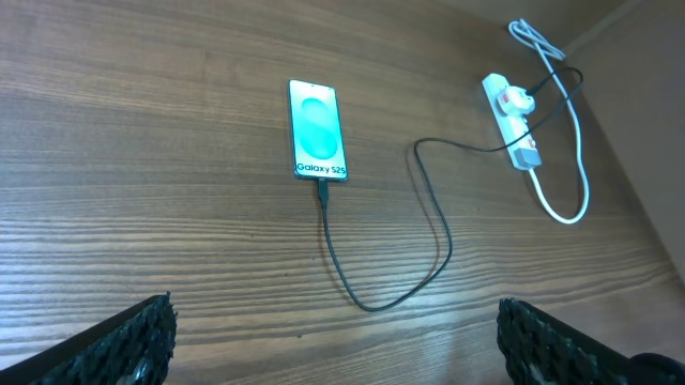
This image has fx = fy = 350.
| lateral correction for the phone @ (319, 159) | Left |
